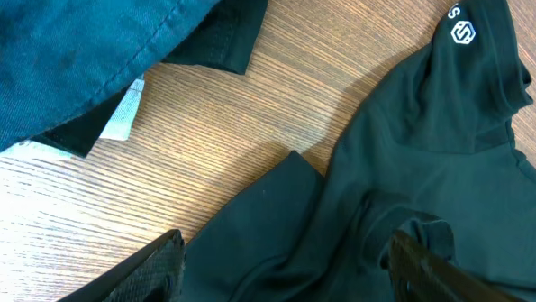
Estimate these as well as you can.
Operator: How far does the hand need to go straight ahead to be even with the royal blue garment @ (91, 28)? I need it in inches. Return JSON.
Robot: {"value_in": 0.9}
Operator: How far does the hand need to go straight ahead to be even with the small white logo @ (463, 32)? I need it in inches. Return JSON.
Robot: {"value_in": 7.4}
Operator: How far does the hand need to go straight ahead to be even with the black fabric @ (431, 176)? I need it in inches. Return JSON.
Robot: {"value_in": 6.0}
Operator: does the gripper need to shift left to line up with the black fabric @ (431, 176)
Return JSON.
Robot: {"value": false}
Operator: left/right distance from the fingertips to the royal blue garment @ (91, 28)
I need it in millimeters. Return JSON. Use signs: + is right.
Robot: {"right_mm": -59}
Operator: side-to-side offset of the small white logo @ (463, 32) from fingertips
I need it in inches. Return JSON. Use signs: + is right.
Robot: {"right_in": 5.8}
